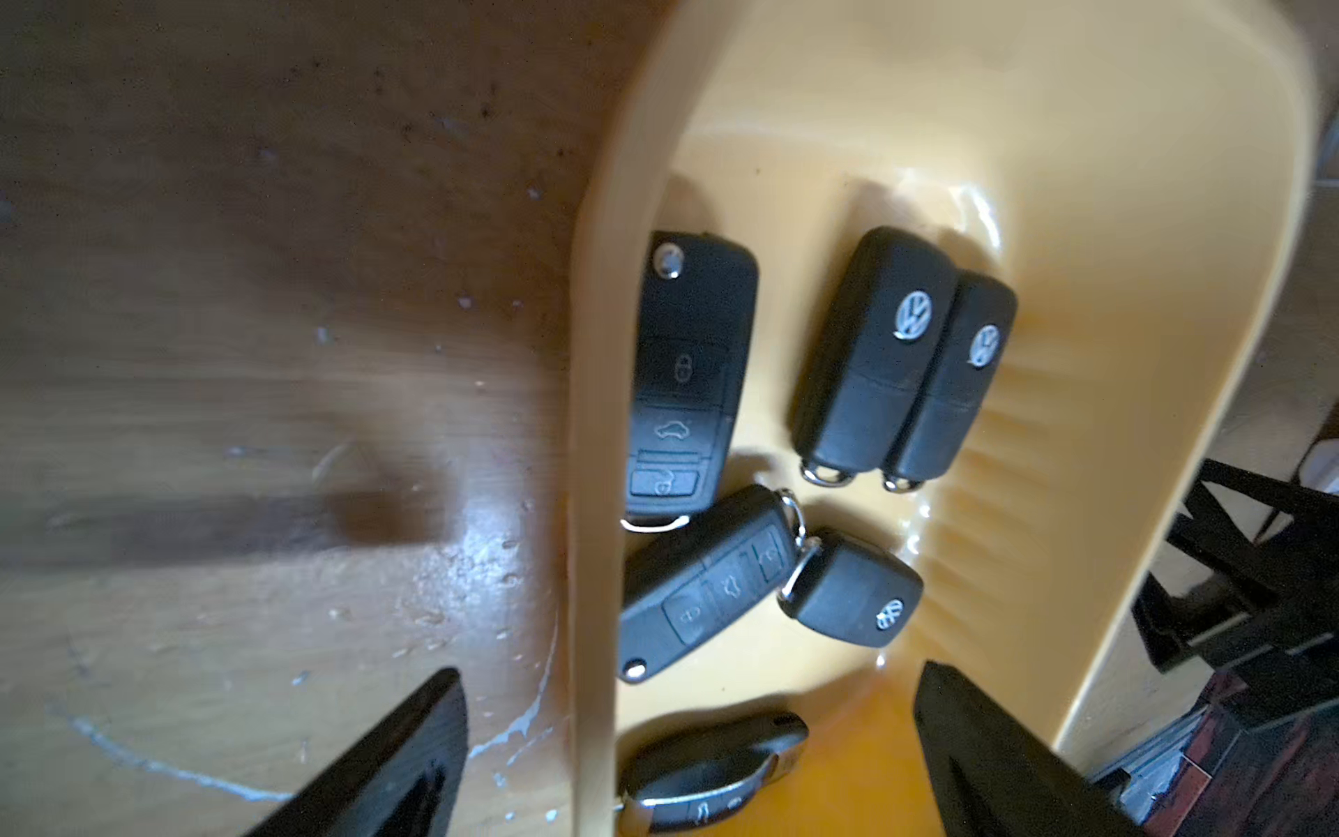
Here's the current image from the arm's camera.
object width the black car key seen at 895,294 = 3.3 centimeters
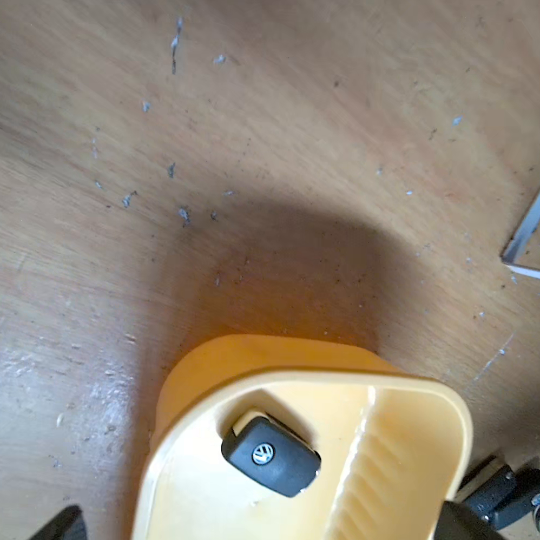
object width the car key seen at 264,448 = 3.6 centimeters
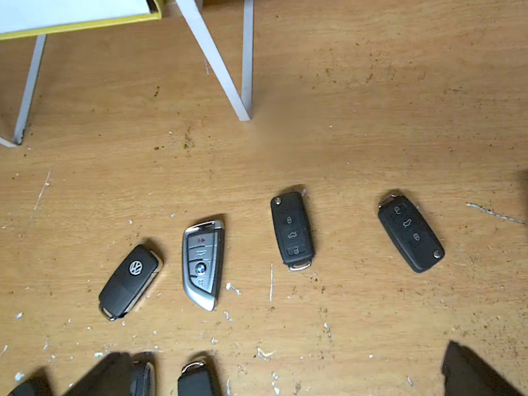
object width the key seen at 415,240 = 3.4 centimeters
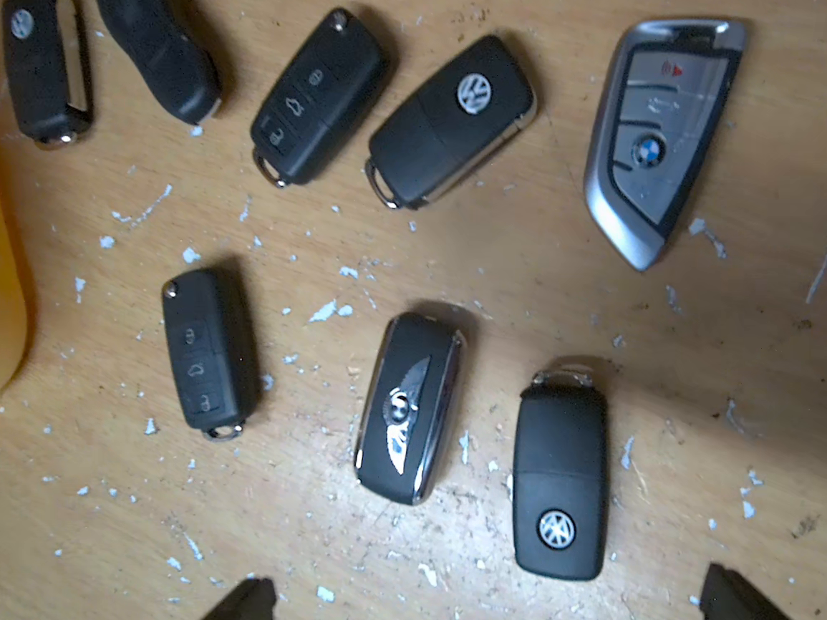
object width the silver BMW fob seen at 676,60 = 3.7 centimeters
